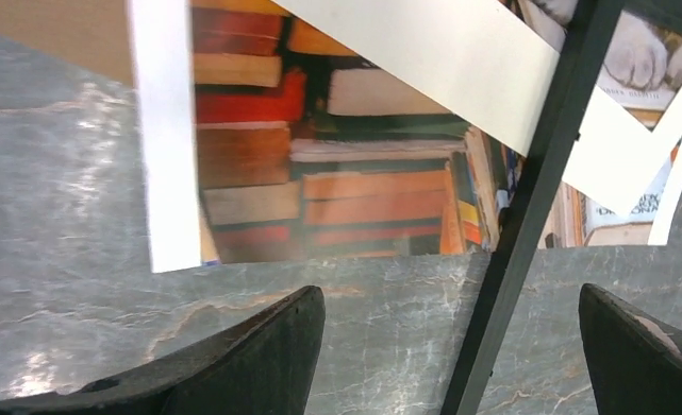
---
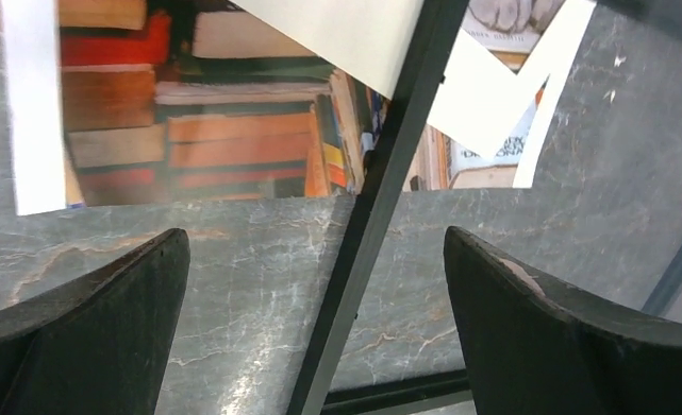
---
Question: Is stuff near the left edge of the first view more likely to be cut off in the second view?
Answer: yes

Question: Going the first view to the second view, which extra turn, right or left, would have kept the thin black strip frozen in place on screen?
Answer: left

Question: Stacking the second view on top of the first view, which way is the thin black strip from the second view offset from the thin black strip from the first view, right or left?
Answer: left

